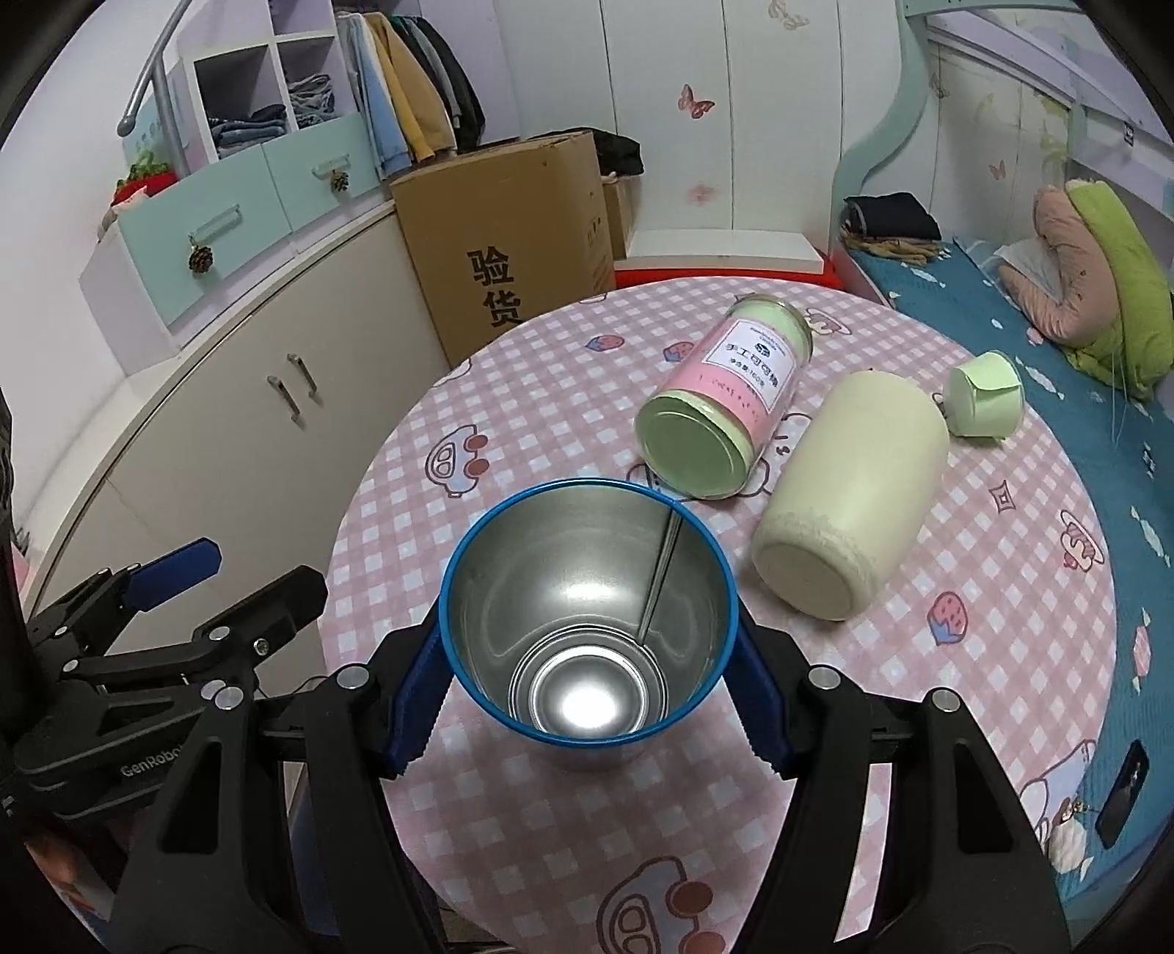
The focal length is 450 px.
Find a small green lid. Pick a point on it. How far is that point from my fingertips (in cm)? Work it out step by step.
Where the fingertips would meet: pixel (591, 597), depth ≈ 12.9 cm
Small green lid: pixel (687, 448), depth ≈ 22.8 cm
Forward = object depth − fingertip depth = 22.8 − 12.9 = 9.9 cm
Right of the fingertips ≈ 5.0 cm
Down from the fingertips ≈ -4.9 cm
Distance = √(forward² + right² + down²) = √(9.9² + 5.0² + (-4.9)²) = 12.1 cm
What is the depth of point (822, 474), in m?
0.167
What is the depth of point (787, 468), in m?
0.191
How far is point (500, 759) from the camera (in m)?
0.167
